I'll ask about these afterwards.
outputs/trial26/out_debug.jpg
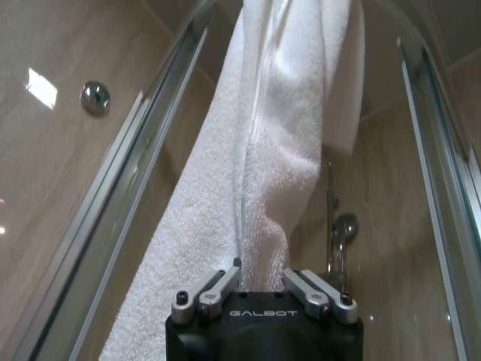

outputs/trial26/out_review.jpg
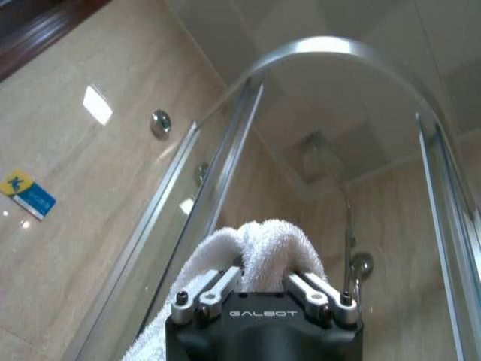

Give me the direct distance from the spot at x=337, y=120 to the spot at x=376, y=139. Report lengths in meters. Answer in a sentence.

In the real scene, the spot at x=337, y=120 and the spot at x=376, y=139 are separated by 0.208m, point to point.

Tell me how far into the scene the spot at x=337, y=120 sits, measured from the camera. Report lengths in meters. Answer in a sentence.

The camera sees the spot at x=337, y=120 at a depth of 1.271m.

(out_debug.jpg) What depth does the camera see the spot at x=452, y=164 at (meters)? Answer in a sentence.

Along the camera's viewing axis, the spot at x=452, y=164 is 0.471m out.

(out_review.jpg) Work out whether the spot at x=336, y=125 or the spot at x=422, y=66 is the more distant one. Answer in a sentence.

Checking the spot at x=336, y=125 against the spot at x=422, y=66, the farther from the camera turns out to be the spot at x=336, y=125.

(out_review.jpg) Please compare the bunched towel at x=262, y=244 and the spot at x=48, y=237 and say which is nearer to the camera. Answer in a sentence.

Of the bunched towel at x=262, y=244 and the spot at x=48, y=237, the lower depth value goes to the bunched towel at x=262, y=244.

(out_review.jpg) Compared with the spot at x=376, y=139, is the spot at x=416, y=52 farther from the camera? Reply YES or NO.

NO.

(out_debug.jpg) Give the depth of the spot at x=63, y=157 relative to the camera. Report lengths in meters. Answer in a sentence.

Relative to the camera, the spot at x=63, y=157 sits at a depth of 0.784m.

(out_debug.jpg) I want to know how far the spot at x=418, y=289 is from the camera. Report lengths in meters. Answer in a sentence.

The z-distance from the camera to the spot at x=418, y=289 is 0.775m.

